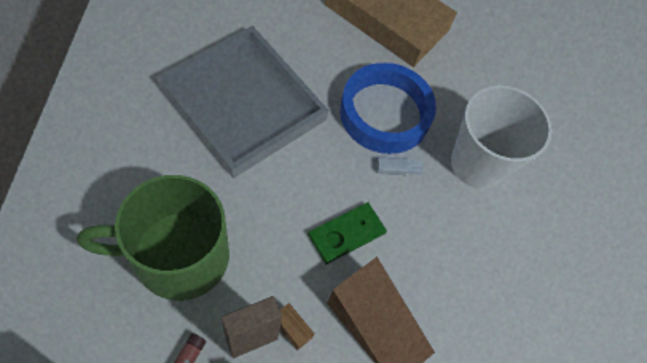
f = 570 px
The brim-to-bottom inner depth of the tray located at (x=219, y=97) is 1.3 centimetres.
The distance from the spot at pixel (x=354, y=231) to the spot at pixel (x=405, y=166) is 8.9 centimetres.
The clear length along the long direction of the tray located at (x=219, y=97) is 11.9 centimetres.
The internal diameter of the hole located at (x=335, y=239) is 1.7 centimetres.
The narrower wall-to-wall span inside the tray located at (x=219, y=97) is 10.6 centimetres.
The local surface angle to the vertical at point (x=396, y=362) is 64 deg.
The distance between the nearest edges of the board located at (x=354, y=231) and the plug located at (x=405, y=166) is 3.7 centimetres.
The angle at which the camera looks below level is 62 deg.
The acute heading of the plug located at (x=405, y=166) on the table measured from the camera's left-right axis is 1 deg.
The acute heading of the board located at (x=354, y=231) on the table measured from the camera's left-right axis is 30 deg.
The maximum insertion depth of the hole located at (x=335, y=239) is 0.7 centimetres.
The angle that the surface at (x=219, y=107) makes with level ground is 0 deg.
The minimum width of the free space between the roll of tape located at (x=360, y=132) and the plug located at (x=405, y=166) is 1.0 centimetres.
